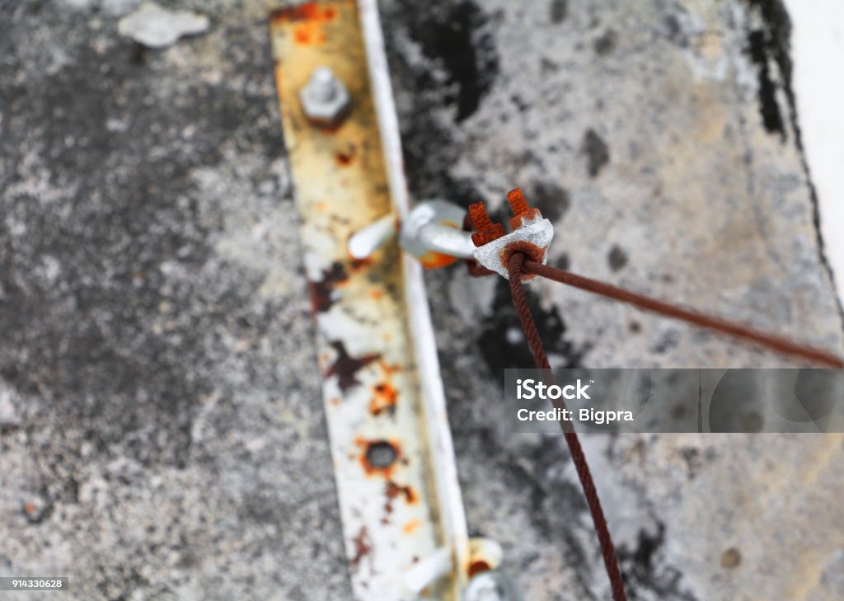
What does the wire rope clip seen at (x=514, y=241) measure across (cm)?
2.4 centimetres

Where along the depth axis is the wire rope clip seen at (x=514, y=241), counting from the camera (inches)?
10.4 inches

